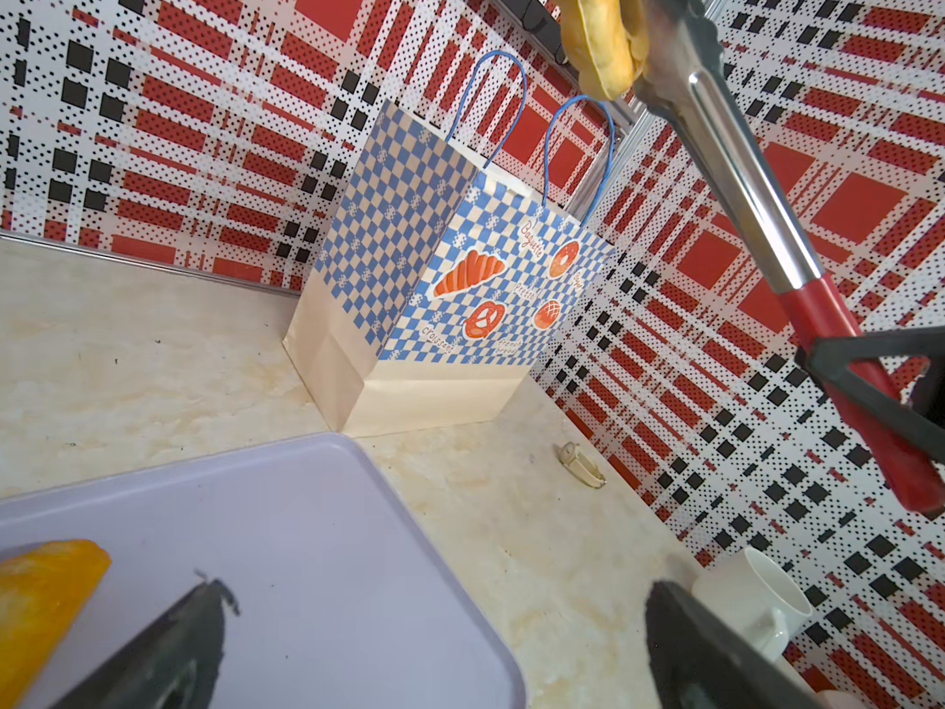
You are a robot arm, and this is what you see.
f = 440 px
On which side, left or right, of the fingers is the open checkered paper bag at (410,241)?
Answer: Compared with the jaws, the open checkered paper bag at (410,241) is off to the left.
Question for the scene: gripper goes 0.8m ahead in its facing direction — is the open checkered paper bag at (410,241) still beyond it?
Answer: no
